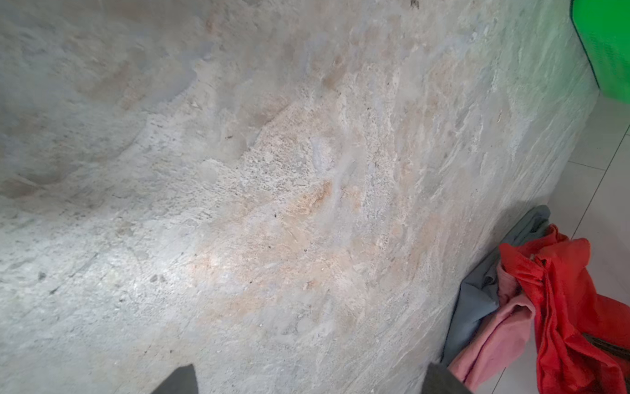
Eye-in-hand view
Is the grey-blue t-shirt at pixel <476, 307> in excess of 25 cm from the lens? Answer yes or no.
Yes

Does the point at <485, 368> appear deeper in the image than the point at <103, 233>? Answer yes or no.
Yes

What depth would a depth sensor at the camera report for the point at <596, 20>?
28.9 cm

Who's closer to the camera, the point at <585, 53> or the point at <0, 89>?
The point at <0, 89>

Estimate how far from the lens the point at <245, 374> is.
19.5 cm

